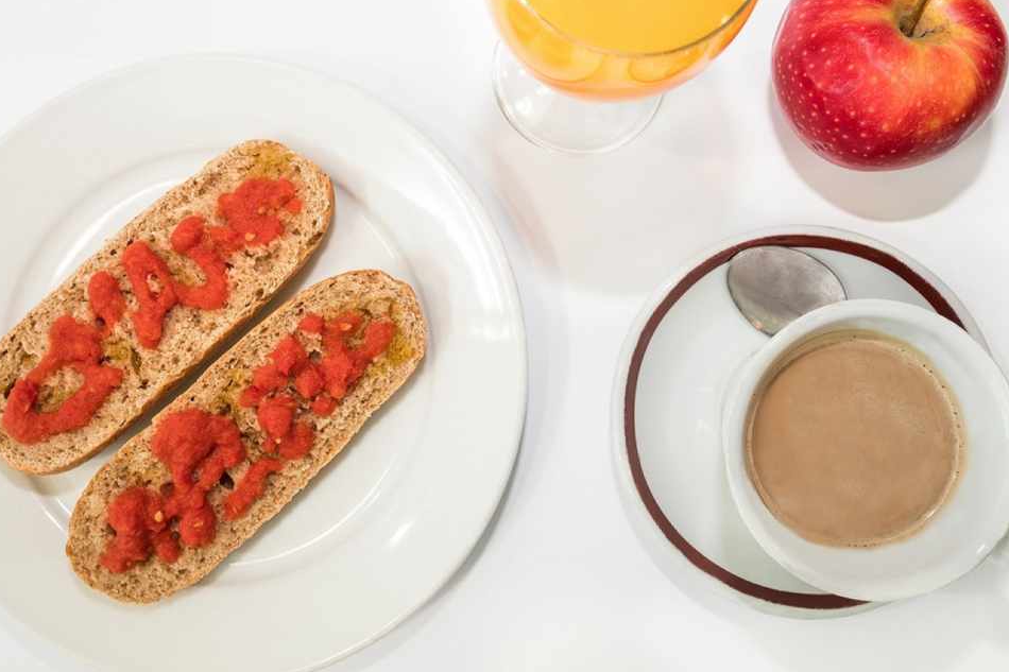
Along the camera's viewing axis, the metal spoon at (818,286) is 46.1 cm out.
Along the camera's viewing axis, pixel (353,562) is 46.1 cm out.
The vector from the white coffee cup at (963,506) to pixel (353,562) has a length of 20.6 cm.
Looking through the camera, the white plate at (355,500) is about 47.1 cm away.
In this photo, of the white coffee cup at (963,506) and pixel (608,337), the one closer to the camera is the white coffee cup at (963,506).
distance from the metal spoon at (818,286) to the white plate at (355,500) is roughly 18.3 cm
Relative to the camera, the saucer at (689,414) sits at a depth of 46.5 cm.
